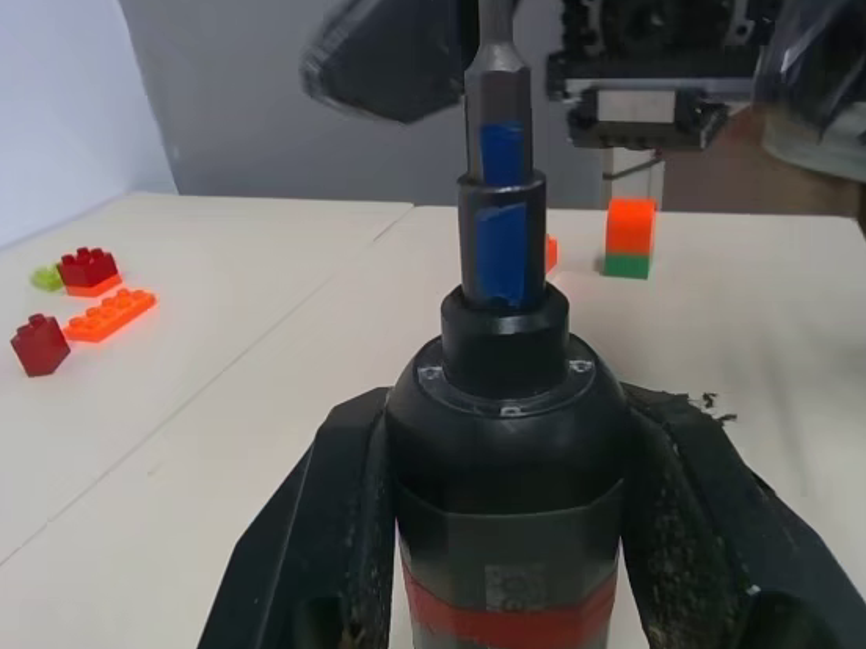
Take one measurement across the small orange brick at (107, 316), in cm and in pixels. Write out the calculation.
True size ~ 6.6 cm
Edges: (72, 339), (147, 291)
Apparent size = sqrt((147 - 72)**2 + (339 - 291)**2) = 89 px
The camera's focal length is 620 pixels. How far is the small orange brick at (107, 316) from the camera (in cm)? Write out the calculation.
Distance = focal length * true size / apparent size = 620 * 6.6 / 89 = 46.0 cm
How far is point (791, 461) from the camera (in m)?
0.28
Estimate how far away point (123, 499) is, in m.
0.30
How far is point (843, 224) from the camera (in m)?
0.50
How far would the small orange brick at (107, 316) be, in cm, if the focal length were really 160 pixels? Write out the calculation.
Distance = focal length * true size / apparent size = 160 * 6.6 / 89 = 11.9 cm
